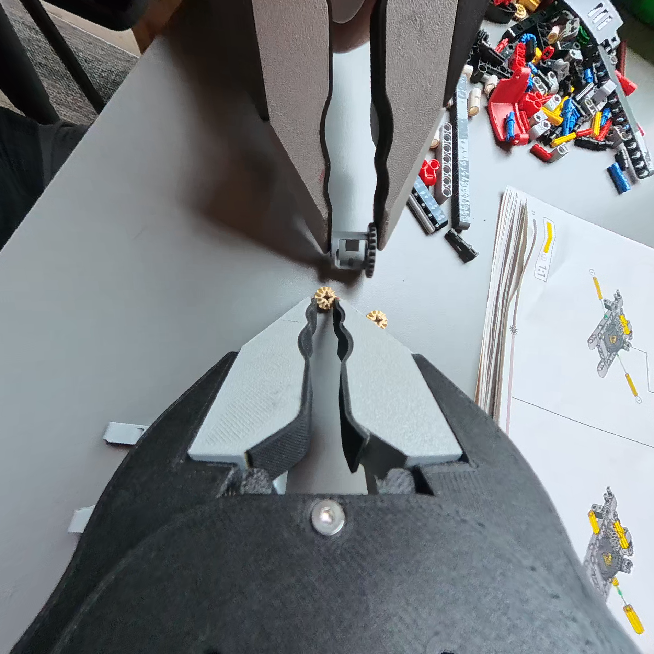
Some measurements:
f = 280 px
Q: Quick one: depth of the tan gear seen at 324,297, in cm? Round it. Format: JSON
A: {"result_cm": 15}
Q: Quick one: depth of the housing seen at 347,252, in cm? Round it. Format: JSON
A: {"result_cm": 15}
Q: Quick one: depth of the small black pin seen at 460,245, in cm? Round it. Format: JSON
A: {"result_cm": 18}
Q: Quick one: depth of the spot at pixel 71,459, in cm? Round it. Format: JSON
A: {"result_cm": 12}
